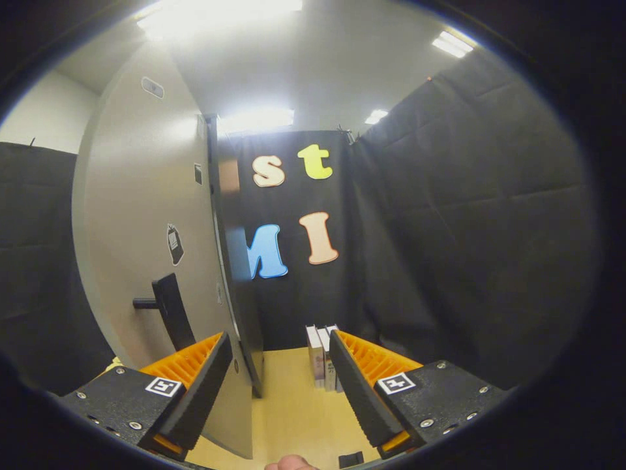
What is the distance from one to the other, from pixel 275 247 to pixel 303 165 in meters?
0.540

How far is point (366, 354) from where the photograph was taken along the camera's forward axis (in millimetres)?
108

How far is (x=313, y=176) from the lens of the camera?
1129 millimetres

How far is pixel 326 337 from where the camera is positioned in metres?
0.531

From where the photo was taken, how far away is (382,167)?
100.8cm

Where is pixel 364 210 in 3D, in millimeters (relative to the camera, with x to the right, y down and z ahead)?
(273, -148, 1104)

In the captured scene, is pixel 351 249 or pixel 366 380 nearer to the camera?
pixel 366 380

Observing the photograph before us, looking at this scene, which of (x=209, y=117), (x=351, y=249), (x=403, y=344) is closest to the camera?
(x=209, y=117)

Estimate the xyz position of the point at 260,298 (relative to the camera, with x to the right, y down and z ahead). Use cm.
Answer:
(-24.7, 35.2, 96.4)

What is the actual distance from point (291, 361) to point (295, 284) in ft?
1.412

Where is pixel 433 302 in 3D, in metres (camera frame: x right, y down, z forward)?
(0.495, 0.298, 0.724)

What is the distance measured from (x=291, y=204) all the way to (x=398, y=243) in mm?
565

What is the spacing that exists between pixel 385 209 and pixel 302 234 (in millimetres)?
441

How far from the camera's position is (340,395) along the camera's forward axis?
18.43 inches

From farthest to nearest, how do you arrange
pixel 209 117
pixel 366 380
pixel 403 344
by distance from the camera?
pixel 403 344 > pixel 209 117 > pixel 366 380

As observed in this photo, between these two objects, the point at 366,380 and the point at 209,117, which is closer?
the point at 366,380

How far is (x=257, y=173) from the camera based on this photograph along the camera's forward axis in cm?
105.4

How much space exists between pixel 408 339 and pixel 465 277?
0.427 metres

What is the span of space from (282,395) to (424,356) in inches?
23.63

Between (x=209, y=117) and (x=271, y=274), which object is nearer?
(x=209, y=117)

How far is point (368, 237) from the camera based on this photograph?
3.500 feet

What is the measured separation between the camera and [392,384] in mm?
65

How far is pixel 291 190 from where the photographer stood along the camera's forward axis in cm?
108.4
